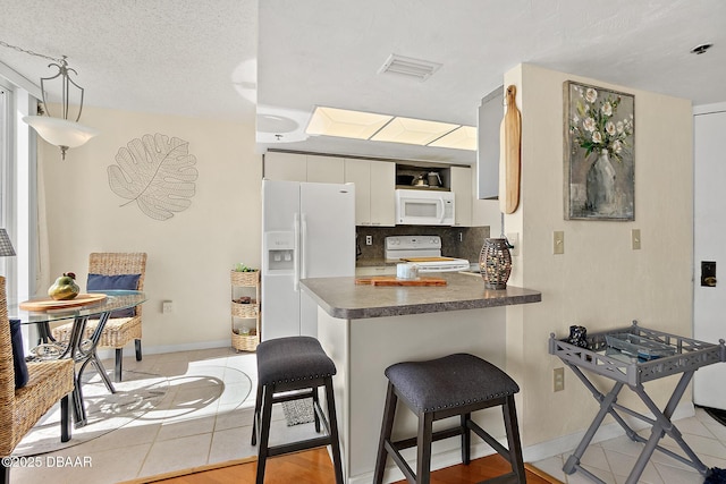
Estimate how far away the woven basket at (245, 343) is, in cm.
339.3
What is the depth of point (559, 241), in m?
1.83
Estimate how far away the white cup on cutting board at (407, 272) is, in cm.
191.9
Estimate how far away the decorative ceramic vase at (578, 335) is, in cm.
174.0
